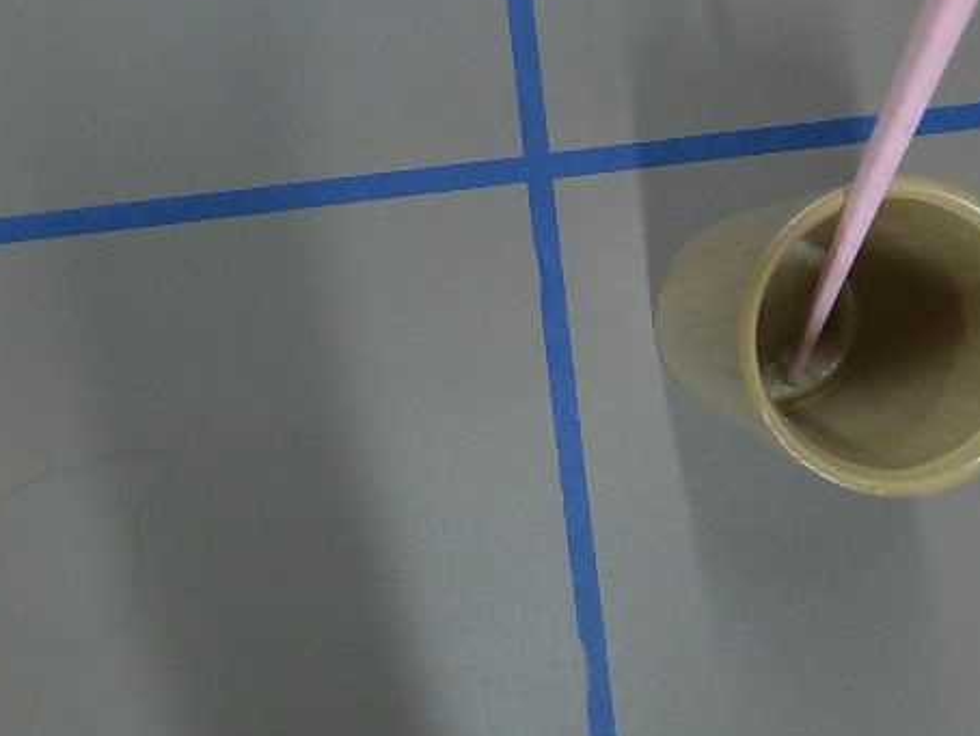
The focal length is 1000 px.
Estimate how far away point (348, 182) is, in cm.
37.9
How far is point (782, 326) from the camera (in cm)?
37.7
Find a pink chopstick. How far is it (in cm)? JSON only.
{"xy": [881, 147], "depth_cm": 22.7}
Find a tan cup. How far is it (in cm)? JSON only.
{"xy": [929, 406], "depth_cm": 29.3}
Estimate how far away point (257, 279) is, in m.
0.379
